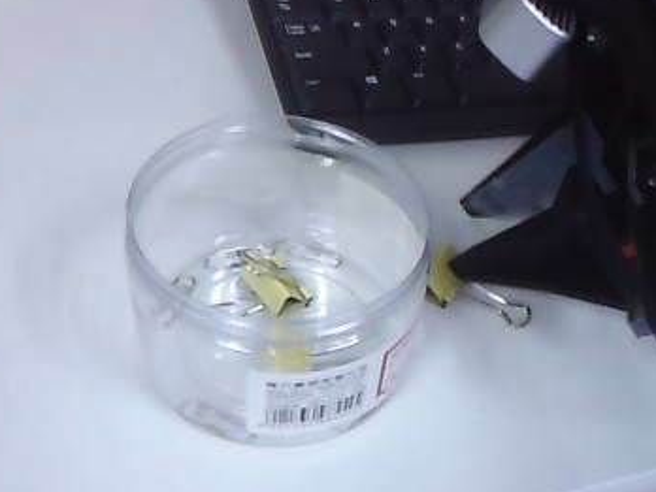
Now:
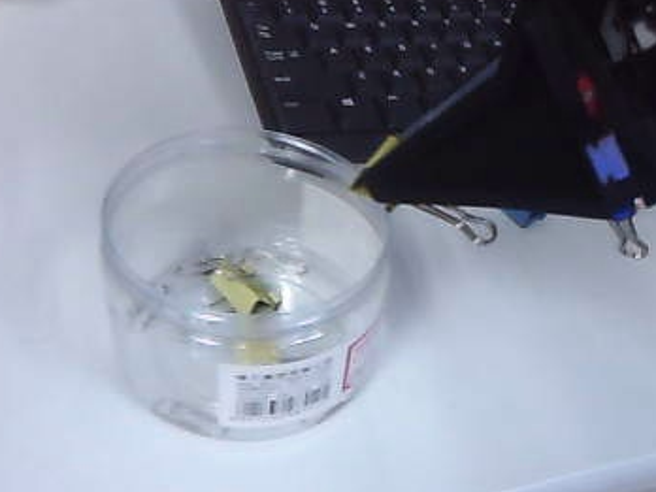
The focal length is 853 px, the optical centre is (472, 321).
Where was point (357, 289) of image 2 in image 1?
[396, 293]
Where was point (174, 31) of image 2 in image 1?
[191, 2]
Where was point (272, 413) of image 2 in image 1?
[302, 421]
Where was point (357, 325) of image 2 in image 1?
[394, 330]
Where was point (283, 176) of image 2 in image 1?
[316, 165]
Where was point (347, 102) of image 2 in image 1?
[371, 80]
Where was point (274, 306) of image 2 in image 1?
[305, 302]
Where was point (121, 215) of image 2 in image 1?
[140, 209]
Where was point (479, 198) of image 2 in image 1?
moved
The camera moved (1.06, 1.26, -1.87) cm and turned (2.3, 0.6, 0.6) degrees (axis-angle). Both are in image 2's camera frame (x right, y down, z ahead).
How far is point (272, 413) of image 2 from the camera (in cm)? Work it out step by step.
In image 1: (302, 421)
Lens distortion: small
Corrected for the turn = (302, 421) rotated by (-2.3, -0.6, -0.6) degrees = (293, 458)
Parallax in y = 458 − 413 = 45 px
Pixels from centre = 458 − 321 = 137 px
Depth = (focal length × move down − pixels from centre × move ahead) / parallax = (853 × 1.26 − 137 × (-1.87)) / 45 = (1074.78 − (-256.19)) / 45 = 1330.97 / 45 = 29.6 cm
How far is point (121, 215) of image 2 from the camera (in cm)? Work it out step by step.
In image 1: (140, 209)
Lens distortion: small
Corrected for the turn = (140, 209) rotated by (-2.3, -0.6, -0.6) degrees = (130, 247)
Parallax in y = 247 − 215 = 32 px
Pixels from centre = 247 − 321 = -74 px
Depth = (focal length × move down − pixels from centre × move ahead) / parallax = (853 × 1.26 − (-74) × (-1.87)) / 32 = (1074.78 − 138.38) / 32 = 936.4 / 32 = 29.3 cm
